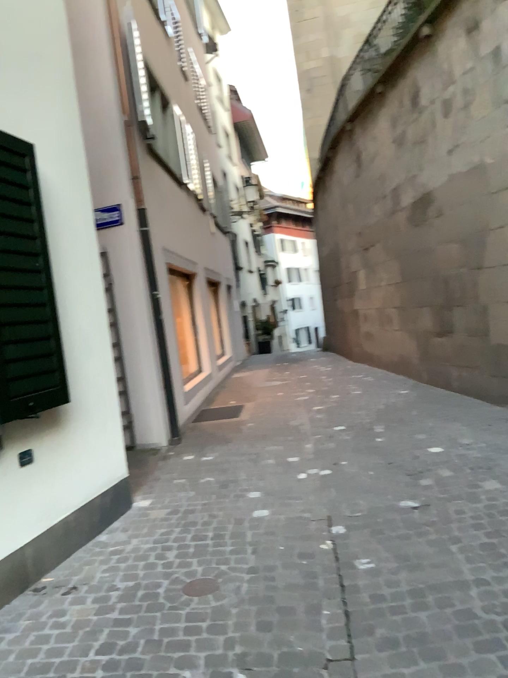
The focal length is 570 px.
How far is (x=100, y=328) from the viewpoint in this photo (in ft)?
13.2

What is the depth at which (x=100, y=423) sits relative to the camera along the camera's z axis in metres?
3.86

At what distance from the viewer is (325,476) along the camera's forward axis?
14.0 ft

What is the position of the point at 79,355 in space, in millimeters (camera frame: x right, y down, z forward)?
(-1128, 151, 3686)

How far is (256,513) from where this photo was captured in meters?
3.70

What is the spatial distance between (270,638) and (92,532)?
1.62 m

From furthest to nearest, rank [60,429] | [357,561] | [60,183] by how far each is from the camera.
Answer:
[60,183]
[60,429]
[357,561]

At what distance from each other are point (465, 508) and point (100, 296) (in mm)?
2768

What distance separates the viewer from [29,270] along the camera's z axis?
10.1 feet

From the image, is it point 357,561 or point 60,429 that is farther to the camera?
point 60,429

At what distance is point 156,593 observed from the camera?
9.06 ft

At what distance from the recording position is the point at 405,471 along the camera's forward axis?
4.10 m

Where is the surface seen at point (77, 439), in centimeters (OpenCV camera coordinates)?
(-110, 67, 354)

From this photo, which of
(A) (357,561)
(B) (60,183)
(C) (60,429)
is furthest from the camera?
(B) (60,183)

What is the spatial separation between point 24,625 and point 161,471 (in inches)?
88.7

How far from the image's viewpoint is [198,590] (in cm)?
276

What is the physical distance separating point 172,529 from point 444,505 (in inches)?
66.0

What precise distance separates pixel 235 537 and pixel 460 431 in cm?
238

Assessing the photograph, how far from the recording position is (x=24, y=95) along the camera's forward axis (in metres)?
3.39

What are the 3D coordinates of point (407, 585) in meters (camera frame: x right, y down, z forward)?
(0.71, 1.17, 2.62)

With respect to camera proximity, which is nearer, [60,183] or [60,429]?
[60,429]

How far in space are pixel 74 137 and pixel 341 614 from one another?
11.0 ft
